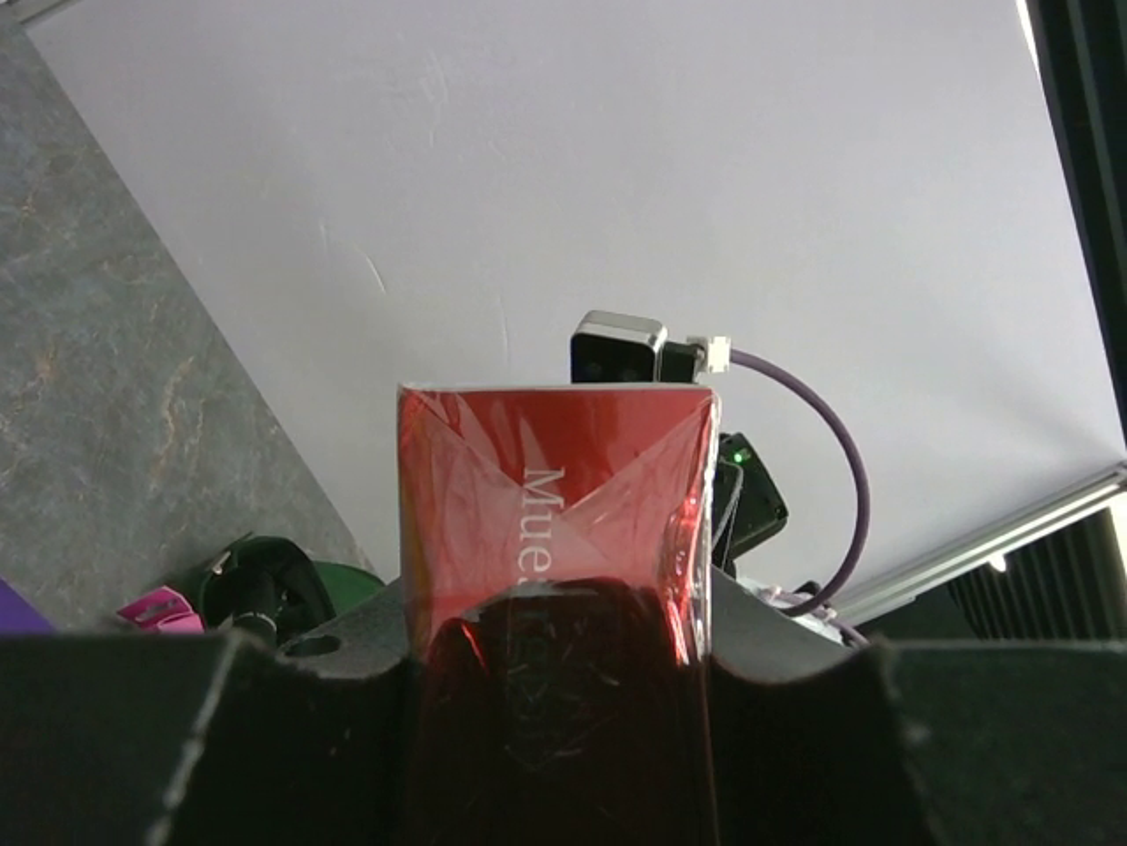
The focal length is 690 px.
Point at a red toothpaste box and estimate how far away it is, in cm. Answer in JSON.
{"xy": [553, 503], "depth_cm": 8.0}
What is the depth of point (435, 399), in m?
0.08
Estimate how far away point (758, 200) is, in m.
0.77
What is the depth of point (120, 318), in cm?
55.8
